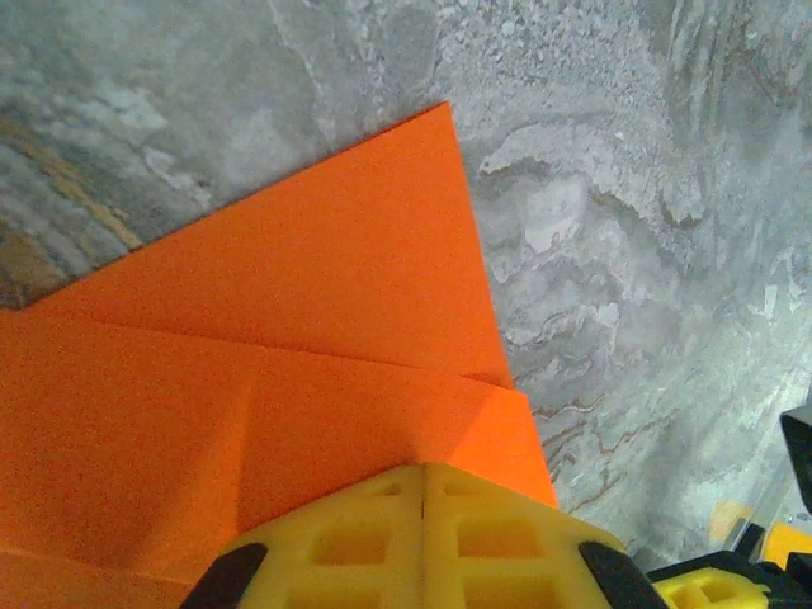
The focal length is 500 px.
Prompt: my fingertips and the folded orange paper at pixel x=292, y=330: how far apart? Tell me briefly.
Response: Something like 0.044 m.

